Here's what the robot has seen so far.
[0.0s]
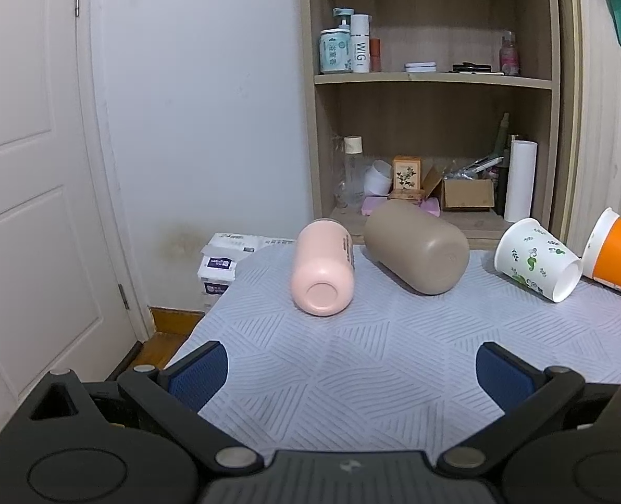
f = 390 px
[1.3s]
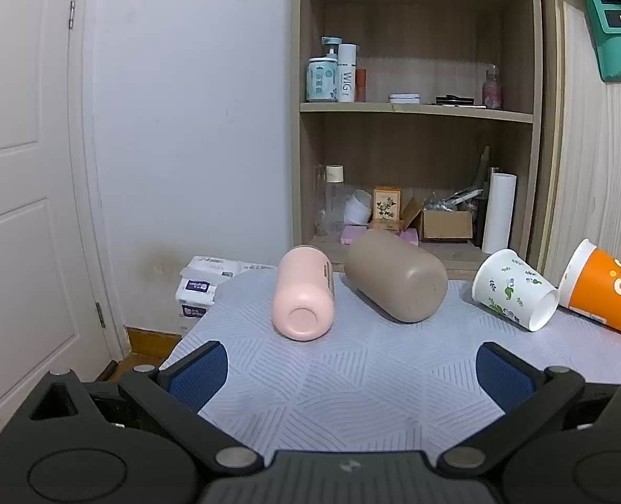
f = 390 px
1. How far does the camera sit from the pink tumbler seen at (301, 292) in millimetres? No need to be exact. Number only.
349
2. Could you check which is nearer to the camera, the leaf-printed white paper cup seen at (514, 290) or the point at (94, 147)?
leaf-printed white paper cup seen at (514, 290)
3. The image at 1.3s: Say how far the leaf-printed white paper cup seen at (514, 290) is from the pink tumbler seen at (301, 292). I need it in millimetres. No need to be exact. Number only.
216
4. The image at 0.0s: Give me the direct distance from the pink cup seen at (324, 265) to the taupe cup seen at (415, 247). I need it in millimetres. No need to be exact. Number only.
90
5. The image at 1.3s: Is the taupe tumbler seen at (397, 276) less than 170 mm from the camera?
No.
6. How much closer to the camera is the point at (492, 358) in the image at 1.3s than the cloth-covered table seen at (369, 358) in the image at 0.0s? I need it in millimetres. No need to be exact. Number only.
177
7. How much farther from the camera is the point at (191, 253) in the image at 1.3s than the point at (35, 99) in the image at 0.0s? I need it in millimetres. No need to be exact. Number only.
400
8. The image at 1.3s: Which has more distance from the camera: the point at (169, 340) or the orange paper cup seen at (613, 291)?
point at (169, 340)
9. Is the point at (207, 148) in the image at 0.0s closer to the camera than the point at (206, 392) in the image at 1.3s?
No.
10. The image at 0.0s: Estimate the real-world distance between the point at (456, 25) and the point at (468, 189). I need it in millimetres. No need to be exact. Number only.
426
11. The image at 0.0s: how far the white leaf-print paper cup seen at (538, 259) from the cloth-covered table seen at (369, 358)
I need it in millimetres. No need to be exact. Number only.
199
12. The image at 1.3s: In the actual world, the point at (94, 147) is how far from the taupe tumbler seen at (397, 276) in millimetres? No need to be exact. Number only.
1286
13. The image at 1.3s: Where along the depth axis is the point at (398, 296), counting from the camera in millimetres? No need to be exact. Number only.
368
